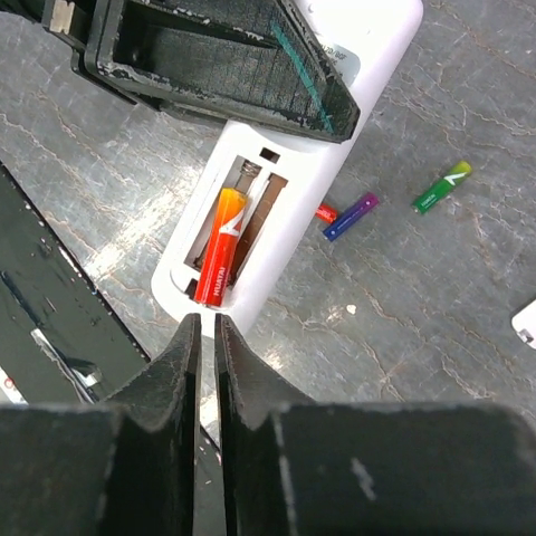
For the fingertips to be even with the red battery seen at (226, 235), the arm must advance 27 mm.
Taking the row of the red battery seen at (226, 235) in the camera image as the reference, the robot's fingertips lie below it.
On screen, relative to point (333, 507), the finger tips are higher.
